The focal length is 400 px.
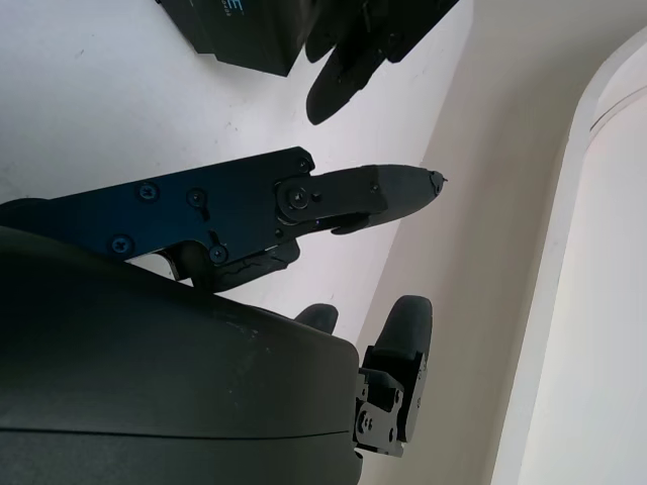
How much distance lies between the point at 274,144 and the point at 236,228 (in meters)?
0.23

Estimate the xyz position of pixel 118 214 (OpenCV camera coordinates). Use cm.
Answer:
(-3.8, -0.5, 7.1)

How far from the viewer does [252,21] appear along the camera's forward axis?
0.581ft

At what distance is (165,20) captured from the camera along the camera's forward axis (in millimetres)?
196

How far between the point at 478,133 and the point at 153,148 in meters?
0.71

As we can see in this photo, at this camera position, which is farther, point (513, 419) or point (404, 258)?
point (404, 258)

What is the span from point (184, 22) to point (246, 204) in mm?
153

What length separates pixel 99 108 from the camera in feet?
0.59

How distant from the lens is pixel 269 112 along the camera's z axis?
28.7 centimetres

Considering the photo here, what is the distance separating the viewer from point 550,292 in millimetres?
517

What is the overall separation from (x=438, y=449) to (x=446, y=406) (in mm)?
63

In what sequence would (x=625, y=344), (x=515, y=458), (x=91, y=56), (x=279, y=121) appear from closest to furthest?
1. (x=91, y=56)
2. (x=279, y=121)
3. (x=515, y=458)
4. (x=625, y=344)

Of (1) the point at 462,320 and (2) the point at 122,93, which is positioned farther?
(1) the point at 462,320

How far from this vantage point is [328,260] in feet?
1.54

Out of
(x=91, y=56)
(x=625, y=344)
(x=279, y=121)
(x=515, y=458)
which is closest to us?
(x=91, y=56)

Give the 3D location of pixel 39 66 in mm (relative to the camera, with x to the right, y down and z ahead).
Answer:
(-115, -70, 155)

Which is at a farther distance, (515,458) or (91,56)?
(515,458)

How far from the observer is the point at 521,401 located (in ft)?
1.53

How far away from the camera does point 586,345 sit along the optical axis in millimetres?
642

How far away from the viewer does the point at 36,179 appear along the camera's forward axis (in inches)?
6.34

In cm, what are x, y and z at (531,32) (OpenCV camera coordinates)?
(44.7, -47.3, 88.3)

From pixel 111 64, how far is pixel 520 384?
0.51 meters

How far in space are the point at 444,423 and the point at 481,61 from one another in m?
0.73
